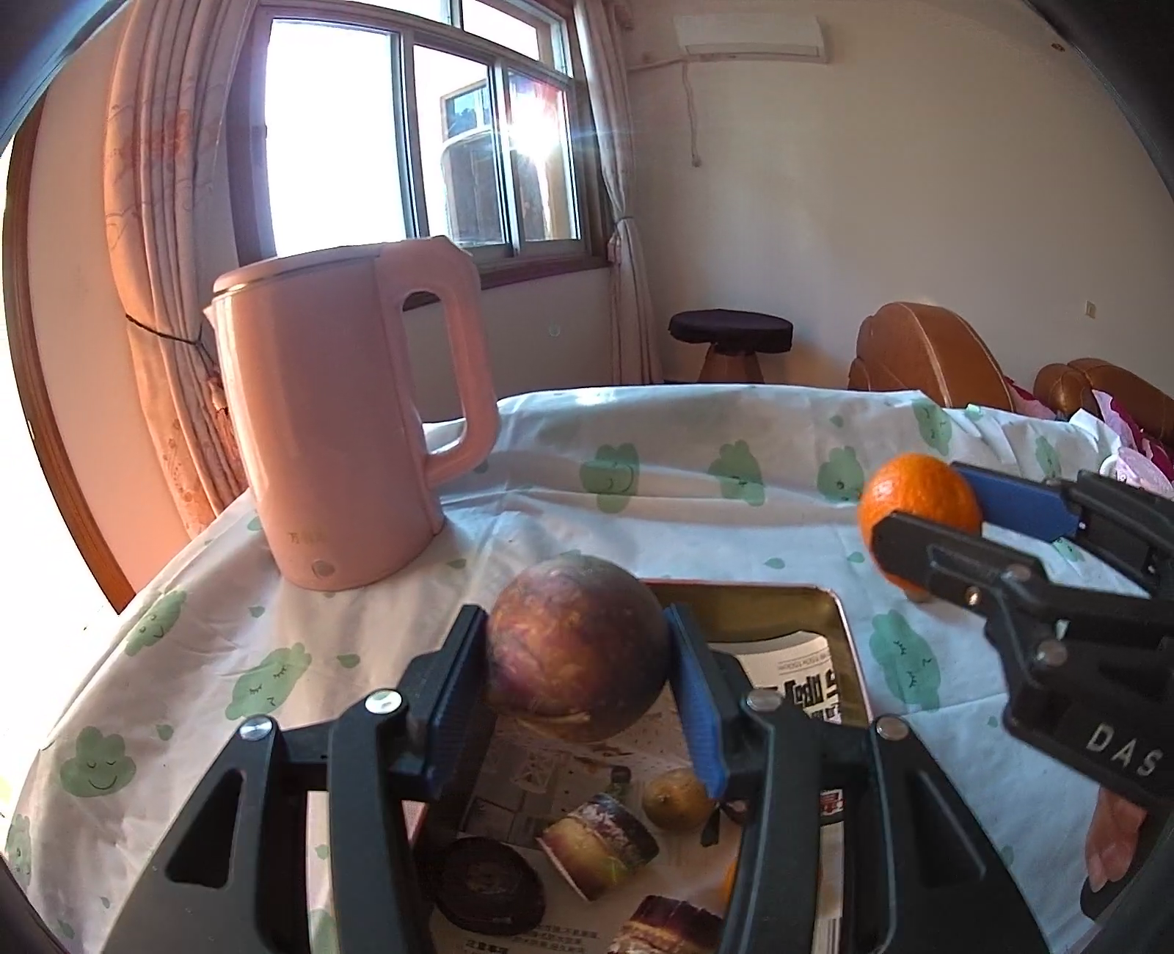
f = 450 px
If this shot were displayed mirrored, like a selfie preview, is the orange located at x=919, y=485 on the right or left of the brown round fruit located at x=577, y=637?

left

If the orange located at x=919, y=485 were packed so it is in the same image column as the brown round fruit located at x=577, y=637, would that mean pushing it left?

yes

